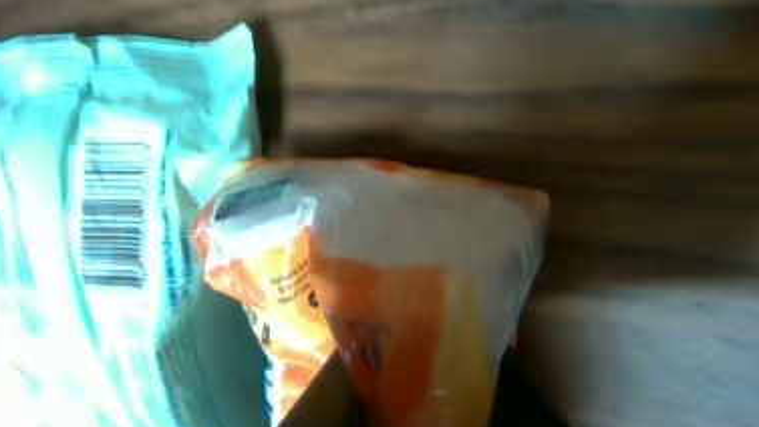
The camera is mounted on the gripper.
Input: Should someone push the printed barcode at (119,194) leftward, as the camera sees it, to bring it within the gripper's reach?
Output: No
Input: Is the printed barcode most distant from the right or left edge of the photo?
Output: Right
